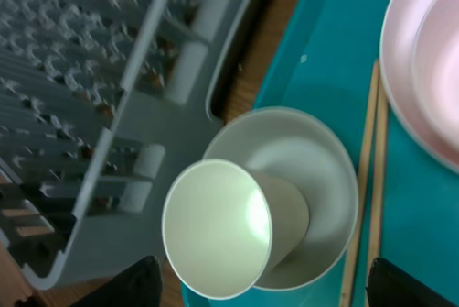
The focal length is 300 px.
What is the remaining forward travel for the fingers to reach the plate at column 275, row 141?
Approximately 6.0 in.
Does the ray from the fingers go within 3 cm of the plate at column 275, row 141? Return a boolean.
true
